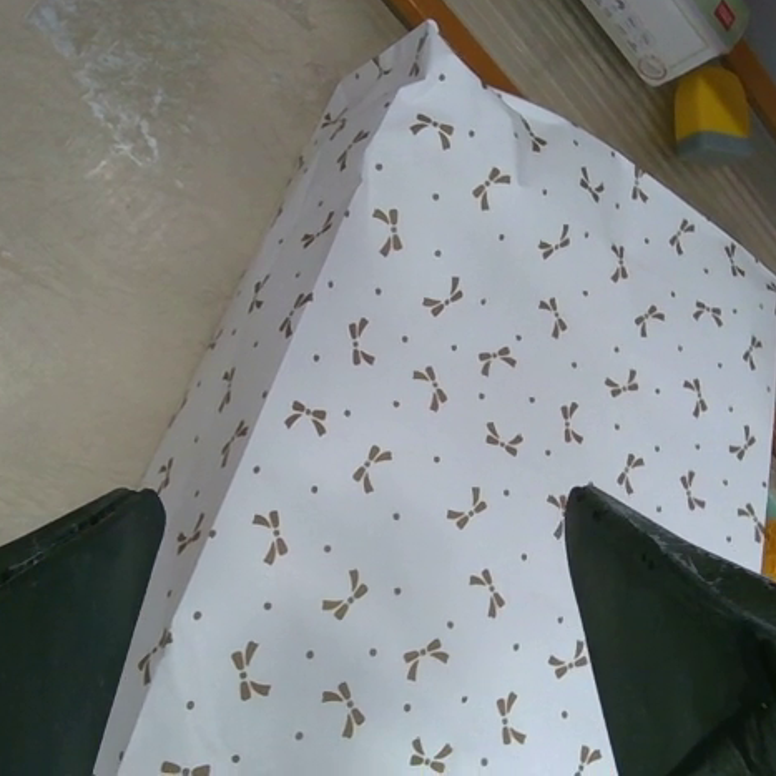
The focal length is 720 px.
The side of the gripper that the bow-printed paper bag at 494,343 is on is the right.
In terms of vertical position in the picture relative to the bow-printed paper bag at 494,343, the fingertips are further down.
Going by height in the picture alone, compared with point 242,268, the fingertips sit lower.
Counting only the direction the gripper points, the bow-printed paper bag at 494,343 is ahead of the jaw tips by 5.0 in.
